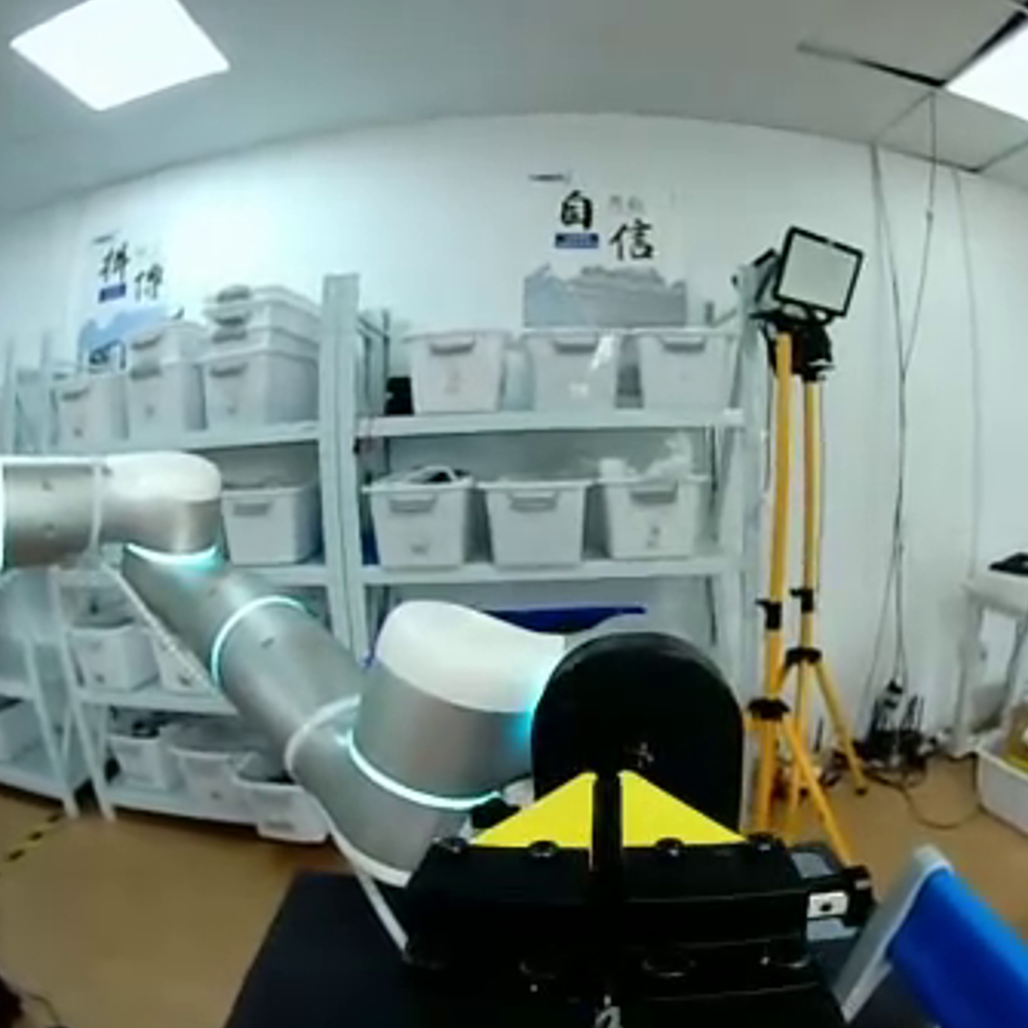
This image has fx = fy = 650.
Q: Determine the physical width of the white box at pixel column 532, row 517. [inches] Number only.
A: 10.0
